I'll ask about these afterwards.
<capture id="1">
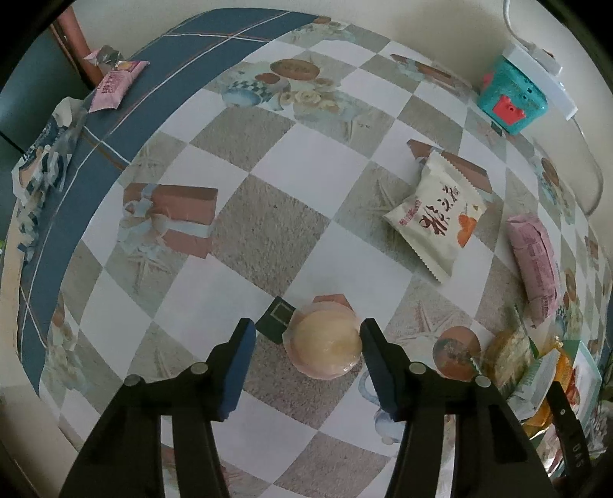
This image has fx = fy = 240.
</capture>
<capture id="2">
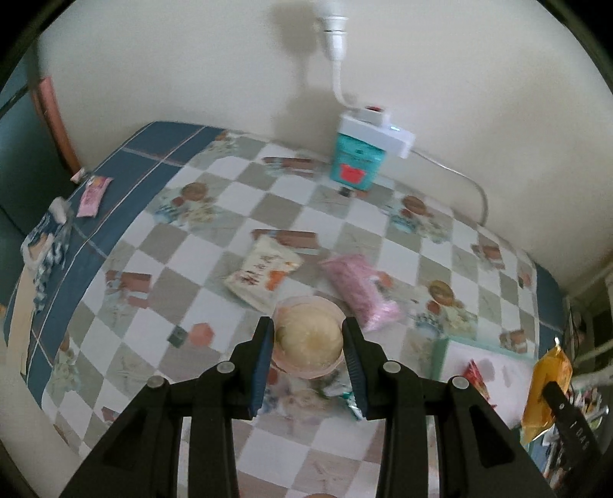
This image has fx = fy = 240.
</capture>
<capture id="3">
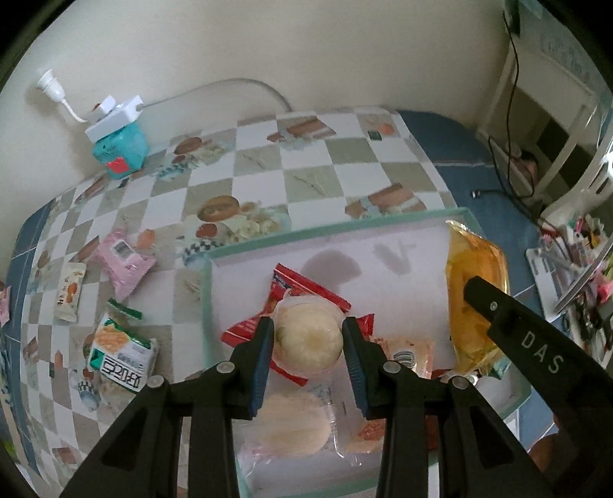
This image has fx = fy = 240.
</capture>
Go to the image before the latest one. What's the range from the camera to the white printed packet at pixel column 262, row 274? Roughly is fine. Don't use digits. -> Two hundred seventy-six millimetres.
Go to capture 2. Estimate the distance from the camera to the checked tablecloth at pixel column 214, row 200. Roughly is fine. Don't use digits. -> Three hundred forty-nine millimetres.
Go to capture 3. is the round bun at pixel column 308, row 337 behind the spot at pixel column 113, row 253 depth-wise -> No.
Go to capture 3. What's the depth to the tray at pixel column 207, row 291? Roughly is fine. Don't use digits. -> One hundred ninety-four millimetres.
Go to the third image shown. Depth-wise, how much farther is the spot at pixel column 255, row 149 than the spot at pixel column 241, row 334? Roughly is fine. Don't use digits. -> One hundred forty-five millimetres.
